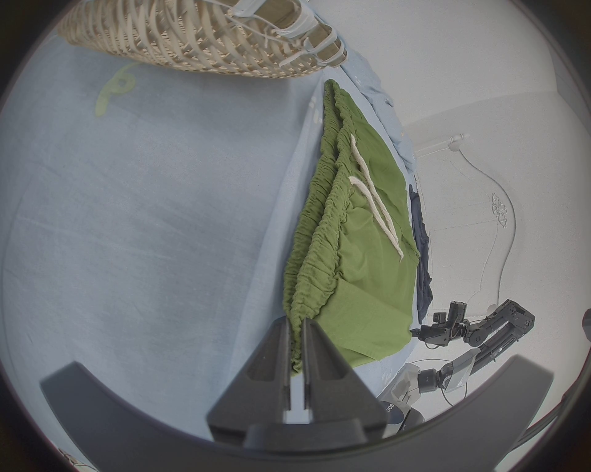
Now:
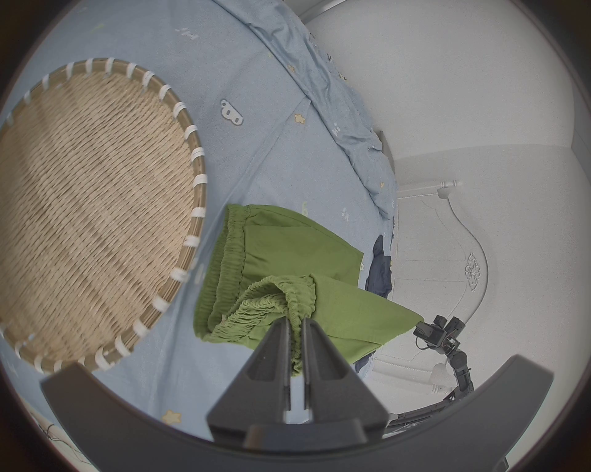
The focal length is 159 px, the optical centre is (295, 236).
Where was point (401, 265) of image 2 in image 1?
[433, 217]
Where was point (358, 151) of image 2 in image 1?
[378, 100]
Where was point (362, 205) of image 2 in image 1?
[392, 149]
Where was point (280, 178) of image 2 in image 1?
hidden
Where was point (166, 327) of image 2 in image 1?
[288, 153]
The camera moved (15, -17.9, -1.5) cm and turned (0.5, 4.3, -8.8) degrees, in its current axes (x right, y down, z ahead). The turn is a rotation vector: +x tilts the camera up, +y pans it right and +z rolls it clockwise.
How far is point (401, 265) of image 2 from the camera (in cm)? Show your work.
In image 1: (433, 217)
Lens distortion: too large to triangulate
Depth ~ 96.2 cm
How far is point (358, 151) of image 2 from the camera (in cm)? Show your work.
In image 1: (378, 100)
Lens distortion: too large to triangulate
Depth ~ 53.2 cm
